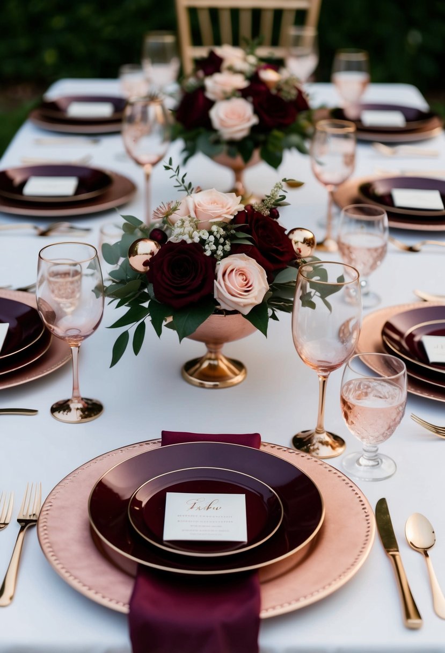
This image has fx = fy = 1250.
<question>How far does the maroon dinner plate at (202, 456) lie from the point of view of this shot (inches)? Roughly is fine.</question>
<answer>52 in</answer>
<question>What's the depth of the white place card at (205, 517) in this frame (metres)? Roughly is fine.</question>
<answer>1.23 m</answer>
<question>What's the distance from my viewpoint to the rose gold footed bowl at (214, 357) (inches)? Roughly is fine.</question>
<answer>62 in</answer>
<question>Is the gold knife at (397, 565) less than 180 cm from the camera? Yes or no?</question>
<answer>yes</answer>
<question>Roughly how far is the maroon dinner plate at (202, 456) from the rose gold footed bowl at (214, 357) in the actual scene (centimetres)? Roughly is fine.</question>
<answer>27 cm</answer>
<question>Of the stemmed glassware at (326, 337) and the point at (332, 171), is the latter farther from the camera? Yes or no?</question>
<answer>yes</answer>
